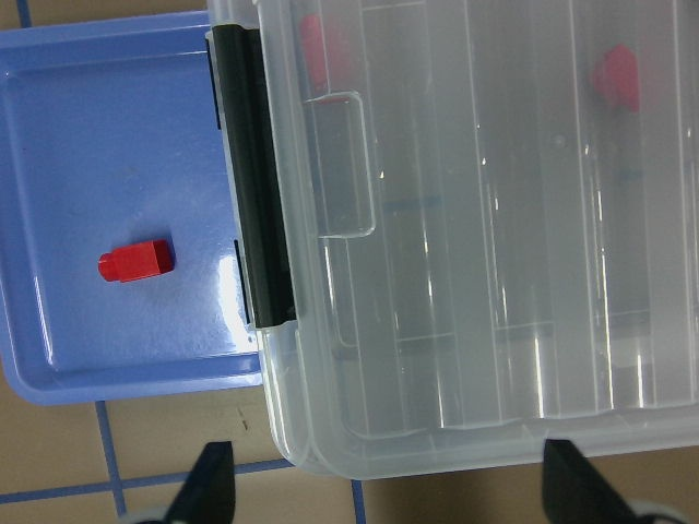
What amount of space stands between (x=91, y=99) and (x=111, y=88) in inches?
0.85

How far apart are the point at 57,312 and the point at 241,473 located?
0.235m

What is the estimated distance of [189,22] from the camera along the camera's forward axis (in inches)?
16.86

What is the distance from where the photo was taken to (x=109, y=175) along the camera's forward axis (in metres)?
0.463

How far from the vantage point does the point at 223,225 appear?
0.469 meters

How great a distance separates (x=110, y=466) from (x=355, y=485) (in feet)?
0.792

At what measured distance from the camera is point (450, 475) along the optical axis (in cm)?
49.7

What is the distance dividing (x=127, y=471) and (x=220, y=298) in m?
0.198

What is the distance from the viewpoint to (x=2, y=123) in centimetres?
45.5

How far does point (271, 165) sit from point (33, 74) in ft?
1.005

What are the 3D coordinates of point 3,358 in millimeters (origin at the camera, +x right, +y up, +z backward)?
(-320, -89, -459)

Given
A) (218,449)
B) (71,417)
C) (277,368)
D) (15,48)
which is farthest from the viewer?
(71,417)

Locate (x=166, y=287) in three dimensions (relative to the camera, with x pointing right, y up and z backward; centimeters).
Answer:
(-17.7, -2.5, -47.6)

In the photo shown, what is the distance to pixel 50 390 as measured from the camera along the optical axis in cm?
46.3

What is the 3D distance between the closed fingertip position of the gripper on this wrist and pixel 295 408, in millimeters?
166

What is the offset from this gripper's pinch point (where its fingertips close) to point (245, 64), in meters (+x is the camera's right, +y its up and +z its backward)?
(-0.074, 0.171, -0.129)

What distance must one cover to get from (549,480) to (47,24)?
1.737 feet

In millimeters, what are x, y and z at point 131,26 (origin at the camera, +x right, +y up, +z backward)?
(-190, 200, -430)

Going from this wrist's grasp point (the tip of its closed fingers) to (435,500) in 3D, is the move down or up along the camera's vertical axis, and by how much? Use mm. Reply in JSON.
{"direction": "down", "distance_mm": 179}

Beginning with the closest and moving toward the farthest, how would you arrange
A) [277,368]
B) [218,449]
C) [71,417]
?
1. [218,449]
2. [277,368]
3. [71,417]

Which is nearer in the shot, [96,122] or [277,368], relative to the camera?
[277,368]

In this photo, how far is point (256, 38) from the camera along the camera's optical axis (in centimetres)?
29.3

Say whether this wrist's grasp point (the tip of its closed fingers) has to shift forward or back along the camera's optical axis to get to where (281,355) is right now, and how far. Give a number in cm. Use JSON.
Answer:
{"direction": "forward", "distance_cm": 14.9}

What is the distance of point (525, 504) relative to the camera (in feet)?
1.643

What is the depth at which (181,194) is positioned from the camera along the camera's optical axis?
0.466 m

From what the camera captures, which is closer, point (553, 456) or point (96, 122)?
point (553, 456)

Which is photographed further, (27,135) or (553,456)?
(27,135)
